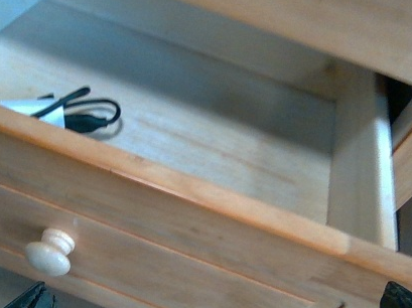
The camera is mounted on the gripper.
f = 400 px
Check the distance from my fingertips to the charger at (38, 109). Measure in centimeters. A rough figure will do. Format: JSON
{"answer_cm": 24}

